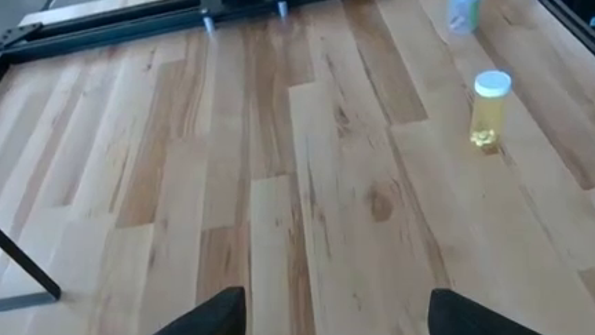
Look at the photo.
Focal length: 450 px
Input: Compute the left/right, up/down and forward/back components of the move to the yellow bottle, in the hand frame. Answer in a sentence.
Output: Seen from the gripper's frame, the fingertips reach the yellow bottle by moving 13.6 centimetres right, 4.7 centimetres up and 27.6 centimetres forward.
